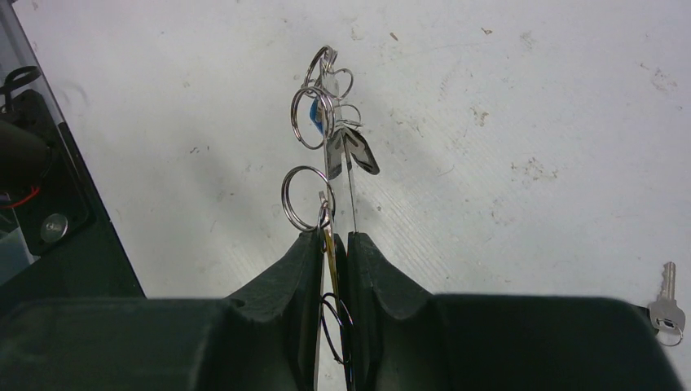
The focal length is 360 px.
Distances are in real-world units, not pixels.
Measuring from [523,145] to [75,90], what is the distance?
0.49 metres

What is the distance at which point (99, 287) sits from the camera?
334 millimetres

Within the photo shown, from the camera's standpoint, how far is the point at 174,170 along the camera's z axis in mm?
360

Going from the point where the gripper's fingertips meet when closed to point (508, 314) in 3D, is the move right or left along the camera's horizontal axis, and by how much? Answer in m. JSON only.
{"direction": "right", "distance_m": 0.018}

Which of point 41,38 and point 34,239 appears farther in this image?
point 41,38

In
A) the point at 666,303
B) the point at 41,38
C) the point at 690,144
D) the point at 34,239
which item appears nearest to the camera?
the point at 666,303

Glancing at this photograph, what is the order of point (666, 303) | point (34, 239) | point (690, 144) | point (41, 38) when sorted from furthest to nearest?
point (41, 38)
point (34, 239)
point (690, 144)
point (666, 303)

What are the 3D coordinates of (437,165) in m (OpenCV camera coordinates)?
(0.086, -0.026, 0.320)

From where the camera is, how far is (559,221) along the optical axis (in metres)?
0.29

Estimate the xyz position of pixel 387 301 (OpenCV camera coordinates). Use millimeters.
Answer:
(9, 22, 74)

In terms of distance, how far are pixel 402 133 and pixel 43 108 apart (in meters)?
0.41

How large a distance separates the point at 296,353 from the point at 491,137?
30.6 cm

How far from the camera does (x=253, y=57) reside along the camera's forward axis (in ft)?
1.27

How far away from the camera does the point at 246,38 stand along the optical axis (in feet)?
1.30

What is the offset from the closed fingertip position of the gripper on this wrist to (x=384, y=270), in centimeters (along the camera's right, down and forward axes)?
(1.4, 0.3, -5.2)

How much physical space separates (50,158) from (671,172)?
58.9 centimetres

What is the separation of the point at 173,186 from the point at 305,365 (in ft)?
1.07

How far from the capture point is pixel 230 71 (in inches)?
15.18

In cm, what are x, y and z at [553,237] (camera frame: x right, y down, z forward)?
(17.3, 3.5, 28.7)

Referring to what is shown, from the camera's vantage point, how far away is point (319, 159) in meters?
0.34

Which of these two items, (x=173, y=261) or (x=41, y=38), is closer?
(x=173, y=261)

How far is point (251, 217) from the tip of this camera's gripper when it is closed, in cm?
20.1

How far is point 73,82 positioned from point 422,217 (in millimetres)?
434

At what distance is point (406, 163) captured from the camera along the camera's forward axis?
12.79 inches

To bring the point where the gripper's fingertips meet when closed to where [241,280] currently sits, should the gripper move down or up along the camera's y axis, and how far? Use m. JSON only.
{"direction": "down", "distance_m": 0.058}

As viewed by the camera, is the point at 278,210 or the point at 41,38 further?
the point at 41,38

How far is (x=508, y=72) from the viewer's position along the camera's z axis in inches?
13.20
